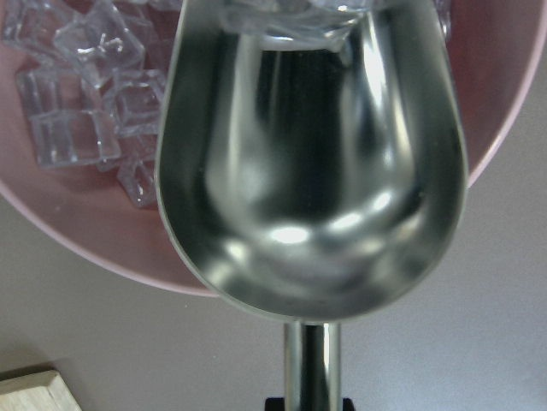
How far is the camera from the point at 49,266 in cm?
25.9

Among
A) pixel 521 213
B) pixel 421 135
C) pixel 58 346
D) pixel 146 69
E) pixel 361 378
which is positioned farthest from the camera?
pixel 361 378

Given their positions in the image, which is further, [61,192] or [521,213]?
[521,213]

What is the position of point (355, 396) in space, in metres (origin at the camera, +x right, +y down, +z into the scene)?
(0.063, 0.151, 0.311)

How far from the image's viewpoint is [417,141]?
0.140m

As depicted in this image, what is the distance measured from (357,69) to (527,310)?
0.807ft

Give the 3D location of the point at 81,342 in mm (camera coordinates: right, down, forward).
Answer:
(-138, 99, 281)

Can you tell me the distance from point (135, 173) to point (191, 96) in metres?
0.057

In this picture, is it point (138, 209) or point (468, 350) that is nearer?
point (138, 209)

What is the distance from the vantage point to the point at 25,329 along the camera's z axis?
27.5 centimetres

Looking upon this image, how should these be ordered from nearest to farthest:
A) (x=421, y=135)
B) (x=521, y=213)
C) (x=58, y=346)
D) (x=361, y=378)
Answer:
(x=421, y=135)
(x=521, y=213)
(x=58, y=346)
(x=361, y=378)

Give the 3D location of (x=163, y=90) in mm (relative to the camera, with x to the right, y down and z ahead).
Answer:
(-46, -47, 164)

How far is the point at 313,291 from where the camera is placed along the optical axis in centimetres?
12.5

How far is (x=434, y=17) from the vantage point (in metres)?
0.139

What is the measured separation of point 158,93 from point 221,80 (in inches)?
1.52

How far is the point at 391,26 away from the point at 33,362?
0.316 m

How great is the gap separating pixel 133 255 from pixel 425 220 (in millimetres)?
110

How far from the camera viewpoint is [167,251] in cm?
16.6

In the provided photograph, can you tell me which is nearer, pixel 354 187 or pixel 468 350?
pixel 354 187

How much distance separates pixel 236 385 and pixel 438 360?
0.508 feet

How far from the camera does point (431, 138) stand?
13.9 centimetres

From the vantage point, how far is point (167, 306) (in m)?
0.274

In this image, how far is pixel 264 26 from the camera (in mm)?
138
